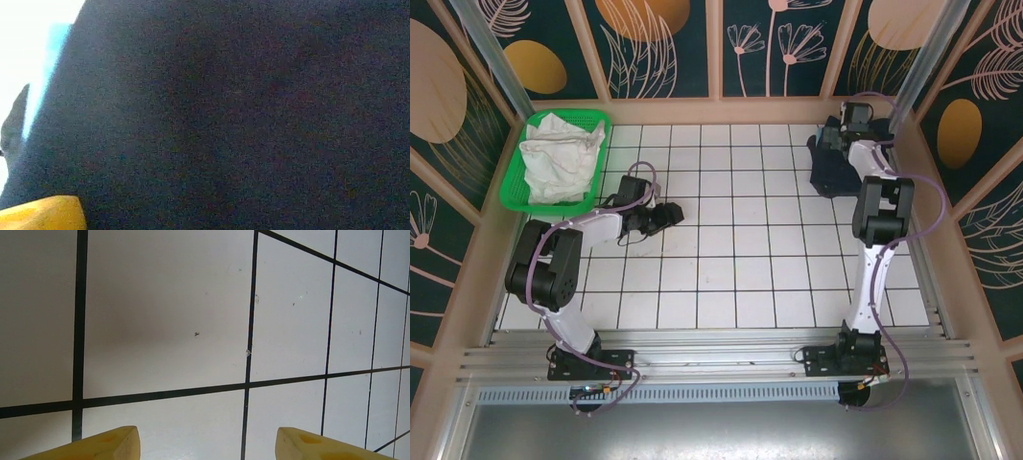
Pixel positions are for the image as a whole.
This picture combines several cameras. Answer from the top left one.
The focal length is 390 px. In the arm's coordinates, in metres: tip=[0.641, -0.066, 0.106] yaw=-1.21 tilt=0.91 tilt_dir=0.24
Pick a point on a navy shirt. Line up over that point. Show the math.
Navy shirt: pixel (280, 125)
Spot straight below the gripper: (259, 220)
Error right in the image ≈ 0.007 m
Error up in the image ≈ 0.028 m
Image right, in the arm's axes = (cos(yaw), sin(yaw)) = (cos(-1.21), sin(-1.21)) = (0.353, -0.936)
Image up, in the arm's axes = (-sin(yaw), cos(yaw)) = (0.936, 0.353)
Move = error right · image right + error up · image up = 0.007 · (0.353, -0.936) + 0.028 · (0.936, 0.353) = (0.029, 0.003) m
New position = tip + move = (0.641, -0.066) + (0.029, 0.003) = (0.670, -0.063) m
Distance to move = √(0.029² + 0.003²) = 0.029 m
Lined up to begin with (within 0.02 m)? 0.029 ≥ 0.02, so no
